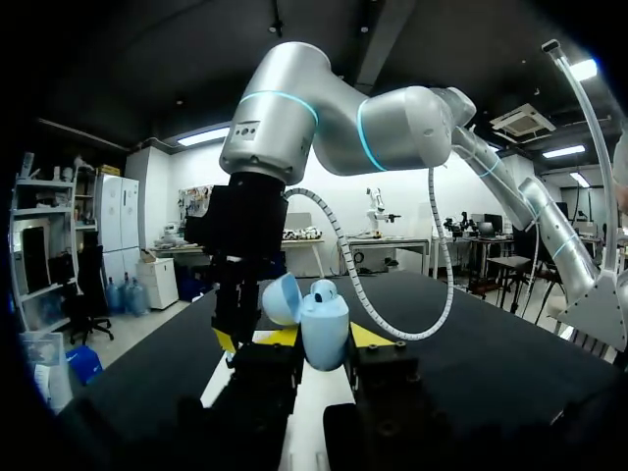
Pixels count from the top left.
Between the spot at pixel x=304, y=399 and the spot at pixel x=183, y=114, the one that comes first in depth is the spot at pixel x=304, y=399.
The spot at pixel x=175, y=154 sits 2.8 m from the camera.
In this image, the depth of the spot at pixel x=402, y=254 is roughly 3.2 m.
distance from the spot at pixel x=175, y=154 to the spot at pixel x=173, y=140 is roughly 0.4 m
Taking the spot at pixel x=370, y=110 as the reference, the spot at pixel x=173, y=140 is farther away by 2.3 m.
